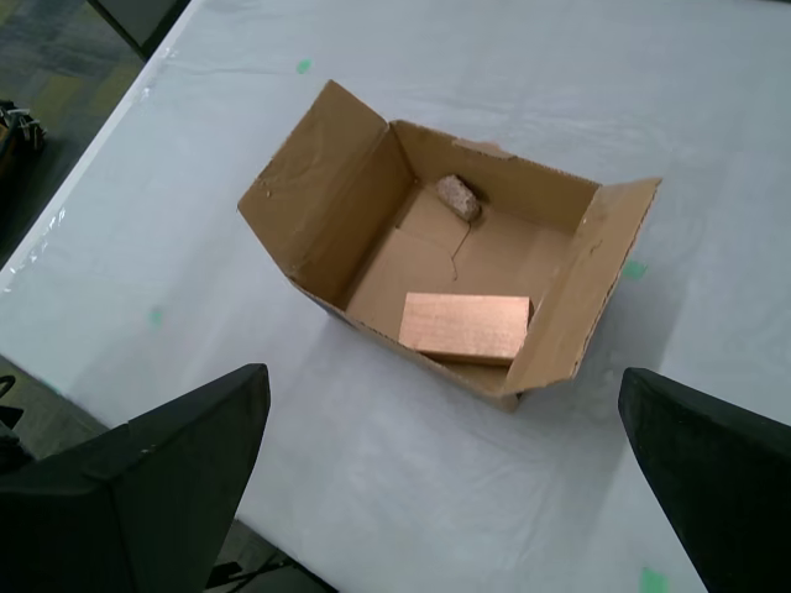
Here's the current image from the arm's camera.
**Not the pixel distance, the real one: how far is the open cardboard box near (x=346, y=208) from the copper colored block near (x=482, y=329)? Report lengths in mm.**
Approx. 191 millimeters

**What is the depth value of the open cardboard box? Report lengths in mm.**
Approx. 505 millimeters

